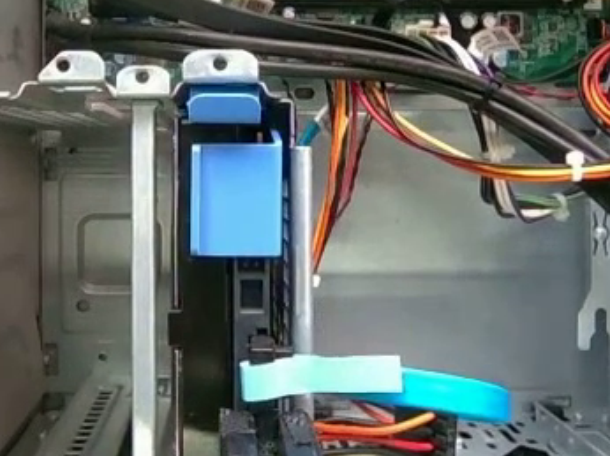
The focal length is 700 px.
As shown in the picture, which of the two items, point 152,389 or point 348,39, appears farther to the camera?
point 348,39

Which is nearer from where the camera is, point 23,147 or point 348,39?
point 348,39

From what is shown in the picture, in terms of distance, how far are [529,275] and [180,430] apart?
0.21 meters

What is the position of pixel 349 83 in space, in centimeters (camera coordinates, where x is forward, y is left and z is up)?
(24.5, -1.6, 5.1)

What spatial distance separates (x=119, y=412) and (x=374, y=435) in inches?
5.19

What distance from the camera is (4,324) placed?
24.2cm

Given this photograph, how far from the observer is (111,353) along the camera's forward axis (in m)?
0.31

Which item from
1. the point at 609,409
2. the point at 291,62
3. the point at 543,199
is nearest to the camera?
the point at 291,62

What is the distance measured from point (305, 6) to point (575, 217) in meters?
0.16

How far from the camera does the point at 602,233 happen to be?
0.903 ft

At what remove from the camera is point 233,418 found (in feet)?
0.53

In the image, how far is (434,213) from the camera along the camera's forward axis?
1.081 ft

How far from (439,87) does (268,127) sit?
0.10 m

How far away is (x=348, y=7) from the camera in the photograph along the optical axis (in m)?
0.29

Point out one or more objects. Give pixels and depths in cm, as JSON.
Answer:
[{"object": "drive cage", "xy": [85, 83], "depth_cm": 15.5}, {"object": "disk", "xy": [237, 194], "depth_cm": 16.0}]

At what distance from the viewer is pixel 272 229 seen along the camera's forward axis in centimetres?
16.2

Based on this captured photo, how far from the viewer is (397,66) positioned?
239mm

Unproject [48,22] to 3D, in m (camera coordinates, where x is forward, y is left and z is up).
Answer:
(0.270, 0.105, 0.084)
